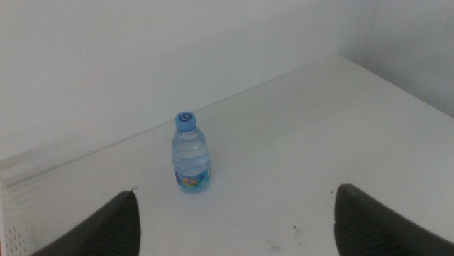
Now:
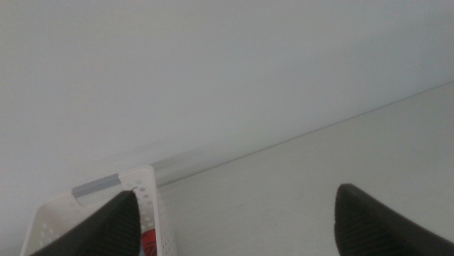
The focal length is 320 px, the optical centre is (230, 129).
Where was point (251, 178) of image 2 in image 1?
[116, 165]
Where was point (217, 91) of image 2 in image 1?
[70, 79]
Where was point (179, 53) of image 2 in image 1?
[20, 40]
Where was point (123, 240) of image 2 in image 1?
on the gripper
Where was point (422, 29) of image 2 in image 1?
[261, 25]
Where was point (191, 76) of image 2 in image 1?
[37, 64]
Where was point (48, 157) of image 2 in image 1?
out of view
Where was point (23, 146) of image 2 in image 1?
out of view
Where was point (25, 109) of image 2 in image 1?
out of view
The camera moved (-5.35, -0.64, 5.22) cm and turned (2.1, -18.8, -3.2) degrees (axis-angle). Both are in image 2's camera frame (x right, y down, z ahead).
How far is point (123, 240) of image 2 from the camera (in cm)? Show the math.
Match in image 1: it moves with the camera, so can't triangulate
Depth ≈ 10.0 cm
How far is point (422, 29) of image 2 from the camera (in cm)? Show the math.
Match in image 1: (261, 25)
Lens distortion: small
With the camera's turn undone = (261, 25) rotated by (-2.1, 18.8, 3.2) degrees = (380, 34)
Shift in x = 380 − 422 = -42 px
Pixels from centre = 380 − 230 = 150 px
Depth = (focal length × move right − pixels from centre × move ahead) ÷ shift = (320 × (-5.35) − 150 × 5.22) ÷ (-42) = (-1712 − 783) ÷ (-42) = -2495 ÷ (-42) = 59.4 cm
